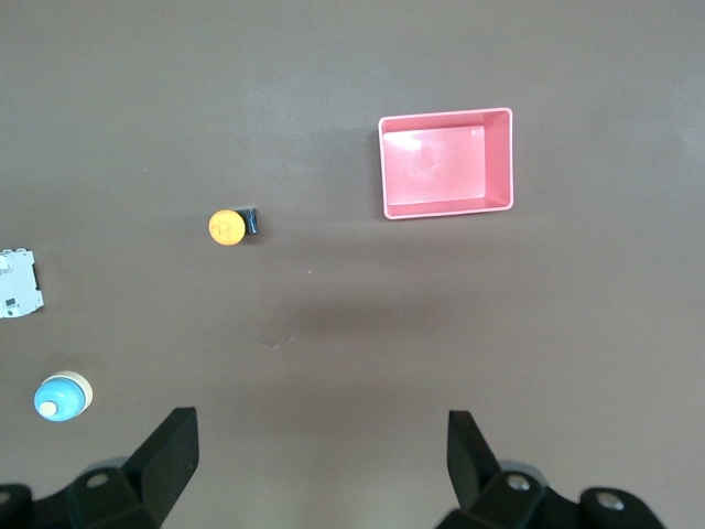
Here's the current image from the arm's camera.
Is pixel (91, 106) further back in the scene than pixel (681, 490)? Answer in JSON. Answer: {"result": false}
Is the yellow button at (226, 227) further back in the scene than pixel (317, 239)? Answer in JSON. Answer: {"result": false}
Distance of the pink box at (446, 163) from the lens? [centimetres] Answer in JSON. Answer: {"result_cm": 53.0}
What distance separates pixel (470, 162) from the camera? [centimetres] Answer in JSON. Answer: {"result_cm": 53.0}
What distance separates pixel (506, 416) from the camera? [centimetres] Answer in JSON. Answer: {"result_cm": 60.4}
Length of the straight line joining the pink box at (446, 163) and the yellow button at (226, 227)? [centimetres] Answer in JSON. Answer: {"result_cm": 27.6}
